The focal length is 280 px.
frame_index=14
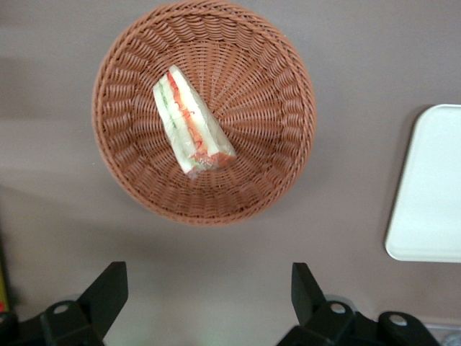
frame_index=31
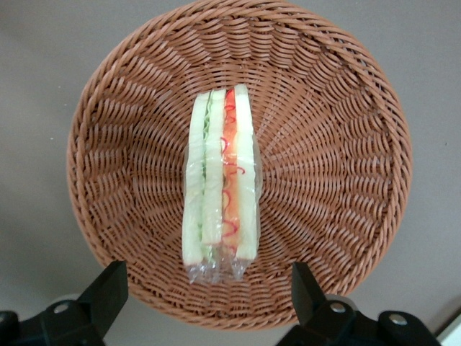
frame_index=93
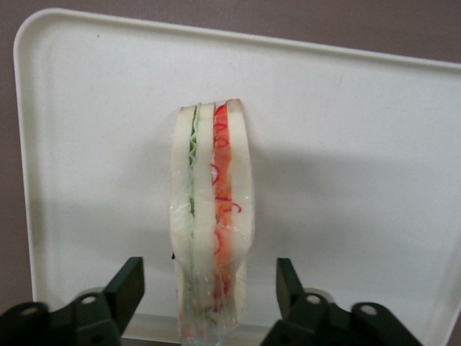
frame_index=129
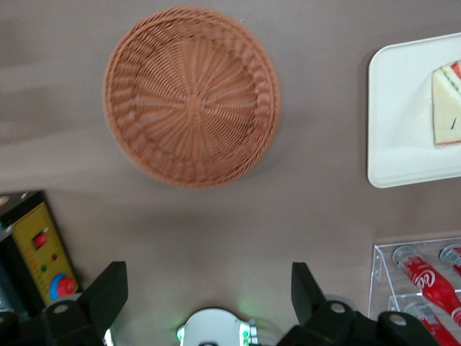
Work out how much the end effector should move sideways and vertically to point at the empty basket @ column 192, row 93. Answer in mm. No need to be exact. 57 to the left, 142 up
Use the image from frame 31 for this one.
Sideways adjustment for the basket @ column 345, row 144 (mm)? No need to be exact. 122 to the right
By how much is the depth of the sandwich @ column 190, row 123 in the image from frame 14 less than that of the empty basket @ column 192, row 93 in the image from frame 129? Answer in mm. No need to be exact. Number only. 173
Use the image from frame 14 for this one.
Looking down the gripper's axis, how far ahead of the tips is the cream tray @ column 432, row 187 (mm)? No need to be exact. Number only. 286
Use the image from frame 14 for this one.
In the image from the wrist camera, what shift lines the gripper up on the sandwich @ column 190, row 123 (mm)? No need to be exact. 35 to the left, 87 up
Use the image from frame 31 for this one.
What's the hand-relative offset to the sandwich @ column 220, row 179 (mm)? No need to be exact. 4 to the right, 45 up, 37 forward
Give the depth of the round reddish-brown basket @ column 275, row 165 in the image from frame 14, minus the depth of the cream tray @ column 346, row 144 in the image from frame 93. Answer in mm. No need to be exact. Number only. 193
